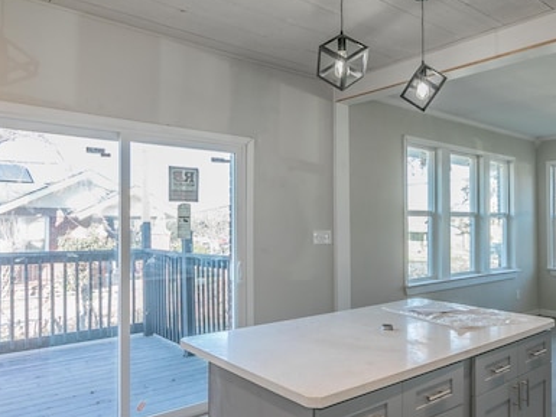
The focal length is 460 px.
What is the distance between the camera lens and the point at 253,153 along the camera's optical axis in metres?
3.48

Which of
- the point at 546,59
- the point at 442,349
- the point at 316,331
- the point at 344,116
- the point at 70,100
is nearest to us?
the point at 442,349

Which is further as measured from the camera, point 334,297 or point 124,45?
point 334,297

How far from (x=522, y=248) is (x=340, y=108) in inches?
150

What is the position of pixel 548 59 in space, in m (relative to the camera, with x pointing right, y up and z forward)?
(2.03, 1.11, 3.40)

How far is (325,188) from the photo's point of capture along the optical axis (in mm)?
3921

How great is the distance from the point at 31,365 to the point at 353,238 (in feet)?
8.57

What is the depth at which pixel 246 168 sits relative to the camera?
3.45m

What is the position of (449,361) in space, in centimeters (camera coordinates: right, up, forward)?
(64, -57, 168)

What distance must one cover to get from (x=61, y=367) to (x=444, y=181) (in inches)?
162

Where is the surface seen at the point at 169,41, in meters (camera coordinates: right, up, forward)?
(-0.71, 1.11, 3.11)

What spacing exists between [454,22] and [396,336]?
1.99m

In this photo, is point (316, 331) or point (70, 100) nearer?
point (316, 331)

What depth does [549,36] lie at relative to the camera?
267 cm

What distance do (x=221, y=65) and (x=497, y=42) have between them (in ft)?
6.09

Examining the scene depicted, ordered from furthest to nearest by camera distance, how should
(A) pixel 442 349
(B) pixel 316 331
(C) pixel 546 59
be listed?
(C) pixel 546 59 → (B) pixel 316 331 → (A) pixel 442 349

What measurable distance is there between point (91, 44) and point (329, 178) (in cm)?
206

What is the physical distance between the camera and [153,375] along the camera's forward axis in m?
3.17

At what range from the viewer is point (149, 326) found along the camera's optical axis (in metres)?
3.11

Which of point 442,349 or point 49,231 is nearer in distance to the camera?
point 442,349

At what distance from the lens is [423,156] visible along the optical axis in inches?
199

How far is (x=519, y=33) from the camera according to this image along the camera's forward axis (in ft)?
9.20

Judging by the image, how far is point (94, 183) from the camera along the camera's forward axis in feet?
9.59
